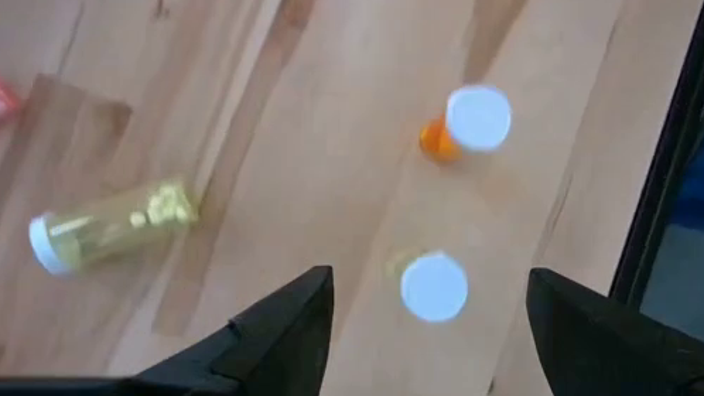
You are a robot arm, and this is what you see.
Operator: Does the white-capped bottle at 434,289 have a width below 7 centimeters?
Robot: yes
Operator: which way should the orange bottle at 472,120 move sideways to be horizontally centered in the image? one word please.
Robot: left
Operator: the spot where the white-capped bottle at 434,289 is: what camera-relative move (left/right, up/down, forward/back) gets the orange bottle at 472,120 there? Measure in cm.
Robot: left 1.6 centimeters, then down 6.8 centimeters, then back 0.4 centimeters
